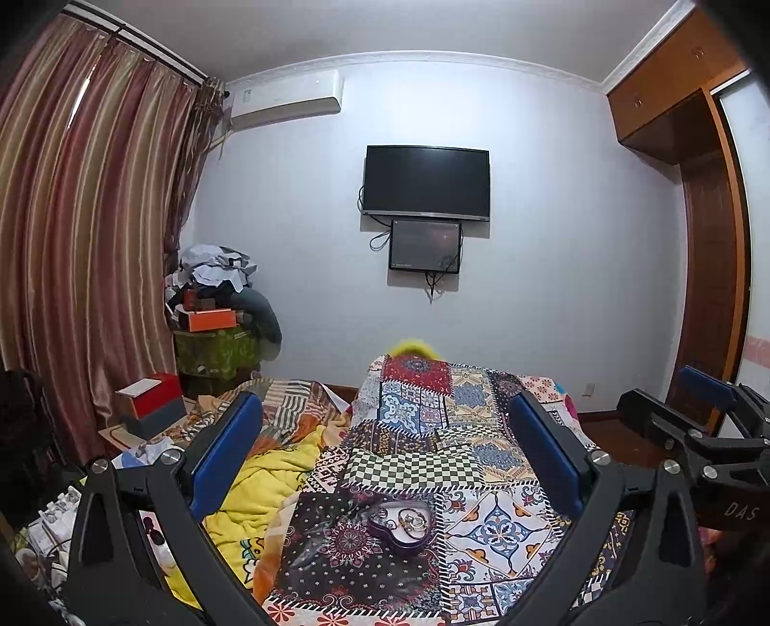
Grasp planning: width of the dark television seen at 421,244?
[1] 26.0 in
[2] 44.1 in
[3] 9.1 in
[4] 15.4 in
4
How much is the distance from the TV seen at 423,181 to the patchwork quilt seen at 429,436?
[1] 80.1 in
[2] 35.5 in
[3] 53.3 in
3
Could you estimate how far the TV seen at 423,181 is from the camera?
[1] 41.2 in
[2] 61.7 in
2
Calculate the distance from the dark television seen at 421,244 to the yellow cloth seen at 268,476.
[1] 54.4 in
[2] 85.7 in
1
